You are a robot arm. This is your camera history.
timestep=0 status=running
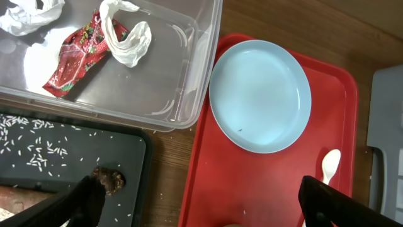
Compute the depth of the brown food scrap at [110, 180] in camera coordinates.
26.4cm
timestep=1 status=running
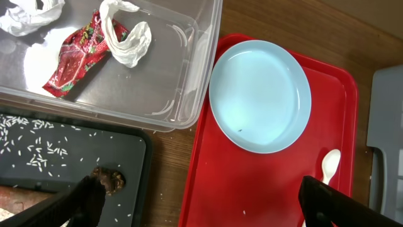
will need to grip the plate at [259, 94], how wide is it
18.5cm
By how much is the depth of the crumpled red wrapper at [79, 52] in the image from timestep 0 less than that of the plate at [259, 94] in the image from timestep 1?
7.9cm
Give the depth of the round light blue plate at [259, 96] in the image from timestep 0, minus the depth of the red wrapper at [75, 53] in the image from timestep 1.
8.0cm
